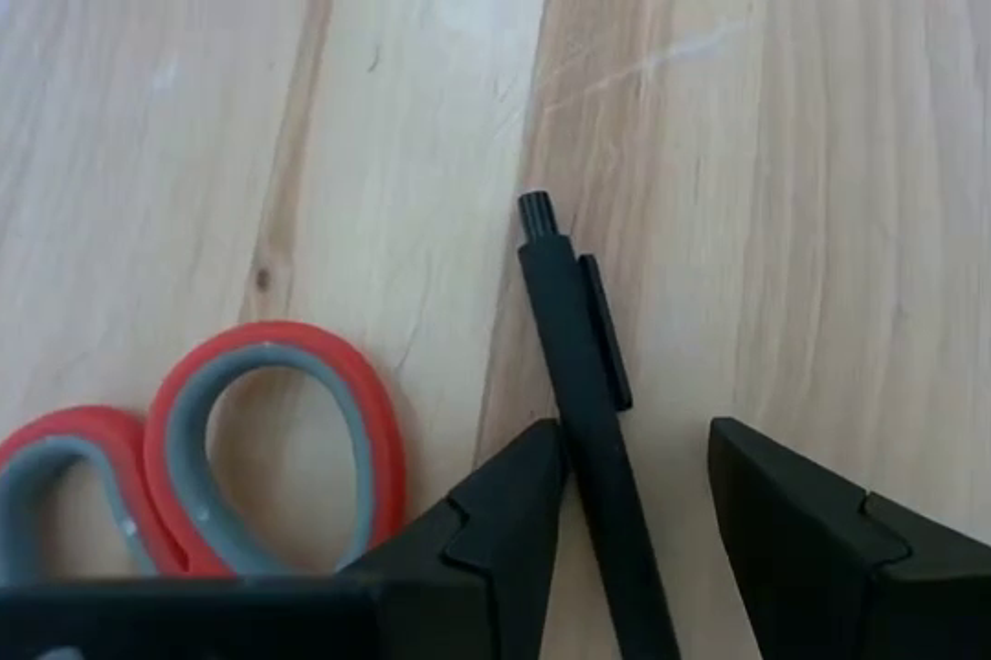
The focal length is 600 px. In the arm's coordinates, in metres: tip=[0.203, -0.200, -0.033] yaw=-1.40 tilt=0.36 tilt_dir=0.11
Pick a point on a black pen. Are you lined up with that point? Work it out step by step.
Black pen: at (564, 286)
Going straight down, the gripper lands at: (626, 440)
Offset right in the picture ~ -0.012 m
Offset up in the picture ~ 0.026 m
Picture right, in the arm's axes = (cos(yaw), sin(yaw)) = (cos(-1.40), sin(-1.40)) = (0.170, -0.985)
Picture up, in the arm's axes = (-sin(yaw), cos(yaw)) = (0.985, 0.170)
Move = offset right * picture right + offset up * picture up = -0.012 * (0.170, -0.985) + 0.026 * (0.985, 0.170) = (0.024, 0.016) m
New position = tip + move = (0.203, -0.200) + (0.024, 0.016) = (0.227, -0.184) m
Length of the move = sqrt(0.024**2 + 0.016**2) = 0.029 m
Lined up (within 0.02 m)? 0.029 >= 0.02, so no
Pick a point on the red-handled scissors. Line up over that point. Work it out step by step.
Red-handled scissors: at (186, 534)
Going straight down, the gripper lands at: (626, 440)
Offset right in the picture ~ -0.066 m
Offset up in the picture ~ -0.009 m
Picture right, in the arm's axes = (cos(yaw), sin(yaw)) = (cos(-1.40), sin(-1.40)) = (0.170, -0.985)
Picture up, in the arm's axes = (-sin(yaw), cos(yaw)) = (0.985, 0.170)
Move = offset right * picture right + offset up * picture up = -0.066 * (0.170, -0.985) + (-0.009) * (0.985, 0.170) = (-0.020, 0.063) m
New position = tip + move = (0.203, -0.200) + (-0.020, 0.063) = (0.183, -0.137) m
Length of the move = sqrt((-0.020)**2 + 0.063**2) = 0.066 m
Lined up already (within 0.02 m)? 0.066 >= 0.02, so no
